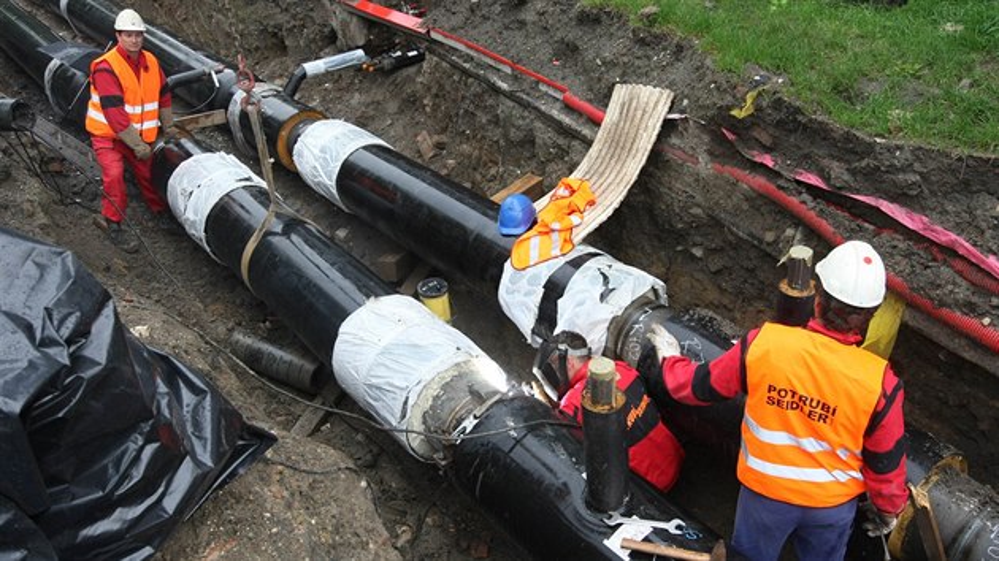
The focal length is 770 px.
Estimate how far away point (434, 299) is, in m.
5.37
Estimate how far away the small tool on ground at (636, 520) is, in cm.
335.9
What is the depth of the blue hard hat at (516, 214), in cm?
512.9
